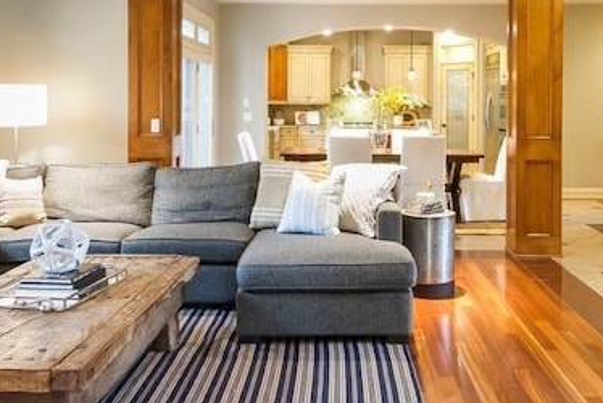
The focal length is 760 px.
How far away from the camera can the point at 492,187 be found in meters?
8.14

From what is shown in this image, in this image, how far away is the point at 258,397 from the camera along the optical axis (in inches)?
123

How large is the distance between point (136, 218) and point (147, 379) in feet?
6.05

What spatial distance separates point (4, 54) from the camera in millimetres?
6088

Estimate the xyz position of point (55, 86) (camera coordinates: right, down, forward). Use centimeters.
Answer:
(-199, -93, 614)

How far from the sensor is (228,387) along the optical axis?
3238mm

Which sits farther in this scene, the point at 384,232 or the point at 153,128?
the point at 153,128

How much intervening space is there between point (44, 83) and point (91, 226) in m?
1.95

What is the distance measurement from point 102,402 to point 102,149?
3.45m

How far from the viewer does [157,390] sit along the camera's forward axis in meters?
3.19

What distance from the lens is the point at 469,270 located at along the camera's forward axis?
577 cm

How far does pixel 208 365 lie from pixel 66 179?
2138mm

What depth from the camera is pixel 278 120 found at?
12434mm

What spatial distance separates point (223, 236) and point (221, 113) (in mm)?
5666

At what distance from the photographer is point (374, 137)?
7.91 meters

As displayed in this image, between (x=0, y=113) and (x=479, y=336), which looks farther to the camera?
(x=0, y=113)

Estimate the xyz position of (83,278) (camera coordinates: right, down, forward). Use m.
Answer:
(-0.85, 0.30, 2.99)

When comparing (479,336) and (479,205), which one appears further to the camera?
(479,205)

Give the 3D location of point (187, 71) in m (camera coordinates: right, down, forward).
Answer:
(-1.30, -1.48, 8.65)

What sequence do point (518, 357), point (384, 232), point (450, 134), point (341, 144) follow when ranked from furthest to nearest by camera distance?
point (450, 134)
point (341, 144)
point (384, 232)
point (518, 357)

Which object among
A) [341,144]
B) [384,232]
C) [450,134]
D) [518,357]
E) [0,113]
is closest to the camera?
[518,357]

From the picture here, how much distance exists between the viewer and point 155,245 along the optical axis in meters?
4.41

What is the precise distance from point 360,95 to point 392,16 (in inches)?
100
